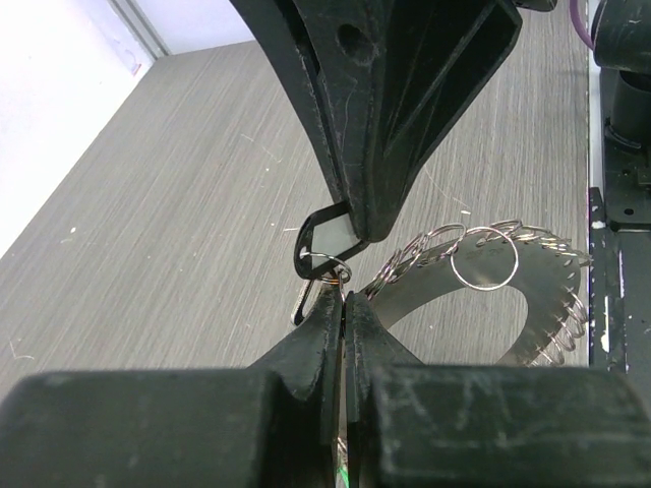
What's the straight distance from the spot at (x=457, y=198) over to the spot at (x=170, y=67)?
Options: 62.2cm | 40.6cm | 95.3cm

62.2cm

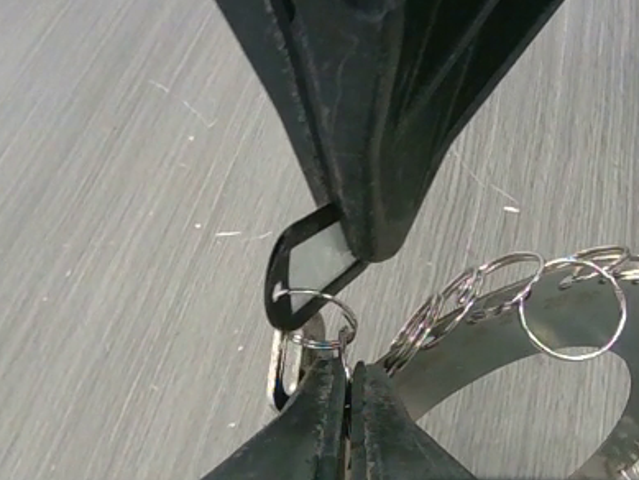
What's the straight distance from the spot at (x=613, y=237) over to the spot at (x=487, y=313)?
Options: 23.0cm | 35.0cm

23.0cm

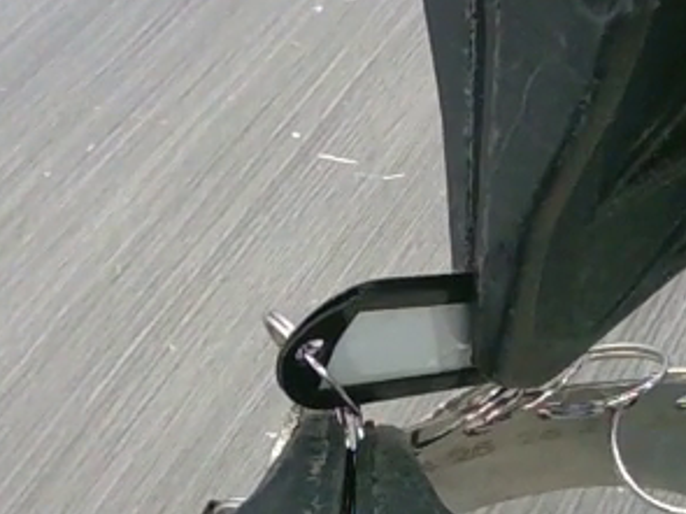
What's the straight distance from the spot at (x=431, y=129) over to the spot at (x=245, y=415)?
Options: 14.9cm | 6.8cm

14.9cm

